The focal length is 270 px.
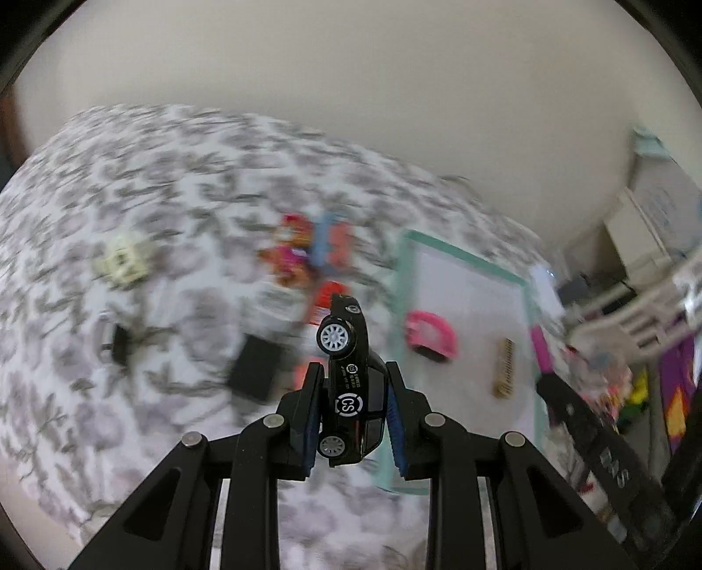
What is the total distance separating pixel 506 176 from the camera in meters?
0.455

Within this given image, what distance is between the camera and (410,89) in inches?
13.91

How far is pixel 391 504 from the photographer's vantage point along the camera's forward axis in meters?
0.207

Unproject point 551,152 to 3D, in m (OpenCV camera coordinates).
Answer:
(0.414, -0.304, 0.371)

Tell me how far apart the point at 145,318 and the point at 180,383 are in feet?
0.250

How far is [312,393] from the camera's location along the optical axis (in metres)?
0.092

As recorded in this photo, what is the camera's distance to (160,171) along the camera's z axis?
283 millimetres

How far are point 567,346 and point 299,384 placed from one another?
51.3cm

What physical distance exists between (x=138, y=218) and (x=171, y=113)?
0.296 metres

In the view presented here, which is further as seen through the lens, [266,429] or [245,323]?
[245,323]

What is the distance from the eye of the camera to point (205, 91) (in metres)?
0.363

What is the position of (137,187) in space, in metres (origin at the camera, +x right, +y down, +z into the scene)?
(-0.295, -0.157, 0.261)

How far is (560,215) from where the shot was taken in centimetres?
48.7

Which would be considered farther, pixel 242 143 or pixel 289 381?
pixel 242 143

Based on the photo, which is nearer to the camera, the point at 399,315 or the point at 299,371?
the point at 299,371

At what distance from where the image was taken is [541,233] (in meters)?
0.549

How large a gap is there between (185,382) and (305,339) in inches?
4.89

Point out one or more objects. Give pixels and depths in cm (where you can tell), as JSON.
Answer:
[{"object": "green-rimmed white tray", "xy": [465, 258], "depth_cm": 35.5}, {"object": "pink wristband", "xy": [432, 335]}, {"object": "cream clip", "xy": [123, 263], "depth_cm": 19.9}, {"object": "black toy car", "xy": [351, 394], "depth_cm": 9.5}, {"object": "white watch", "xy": [112, 342]}, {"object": "black adapter", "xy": [256, 366], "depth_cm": 20.6}]
